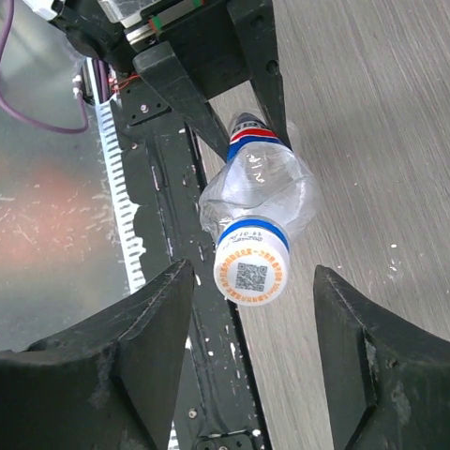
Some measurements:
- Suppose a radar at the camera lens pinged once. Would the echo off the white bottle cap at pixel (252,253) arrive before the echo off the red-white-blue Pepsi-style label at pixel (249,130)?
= yes
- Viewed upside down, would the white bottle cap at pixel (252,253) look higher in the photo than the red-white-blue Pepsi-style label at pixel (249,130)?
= yes
